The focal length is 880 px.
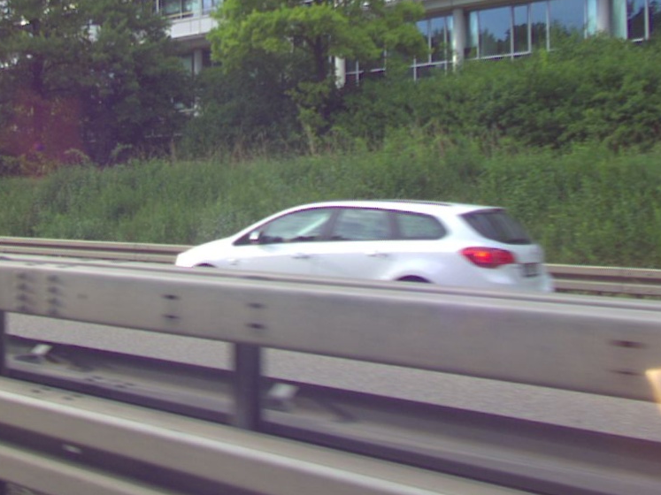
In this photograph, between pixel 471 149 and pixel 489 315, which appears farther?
pixel 471 149

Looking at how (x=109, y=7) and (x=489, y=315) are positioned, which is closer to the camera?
(x=489, y=315)

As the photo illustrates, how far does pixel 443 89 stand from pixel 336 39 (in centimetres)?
342

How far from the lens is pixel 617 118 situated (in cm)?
2083

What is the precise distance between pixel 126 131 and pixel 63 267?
15.2 meters

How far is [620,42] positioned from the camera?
1069 inches

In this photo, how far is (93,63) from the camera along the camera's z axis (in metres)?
29.3

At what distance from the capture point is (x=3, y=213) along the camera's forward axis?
71.2 ft

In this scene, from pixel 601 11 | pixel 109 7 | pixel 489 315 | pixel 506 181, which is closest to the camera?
pixel 489 315

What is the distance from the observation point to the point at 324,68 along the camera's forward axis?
31394 millimetres

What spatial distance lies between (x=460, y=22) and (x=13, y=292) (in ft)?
84.8

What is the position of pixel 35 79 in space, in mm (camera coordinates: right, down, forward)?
(-11455, -6404, 32960)

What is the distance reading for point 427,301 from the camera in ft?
31.2

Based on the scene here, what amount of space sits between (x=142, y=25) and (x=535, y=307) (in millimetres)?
25963

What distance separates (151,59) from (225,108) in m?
4.51

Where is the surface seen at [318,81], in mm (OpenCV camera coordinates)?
(-362, -4840, 26820)

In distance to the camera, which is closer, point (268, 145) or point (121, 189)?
point (121, 189)

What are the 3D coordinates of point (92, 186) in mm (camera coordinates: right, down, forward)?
(-6198, -1504, 22552)

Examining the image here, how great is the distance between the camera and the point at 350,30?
2586 centimetres

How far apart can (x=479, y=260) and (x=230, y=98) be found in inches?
896

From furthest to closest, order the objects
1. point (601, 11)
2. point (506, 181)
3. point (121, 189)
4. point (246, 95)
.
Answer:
point (601, 11) → point (246, 95) → point (121, 189) → point (506, 181)

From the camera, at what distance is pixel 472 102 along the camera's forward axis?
23.2 meters

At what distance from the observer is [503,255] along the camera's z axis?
917 centimetres
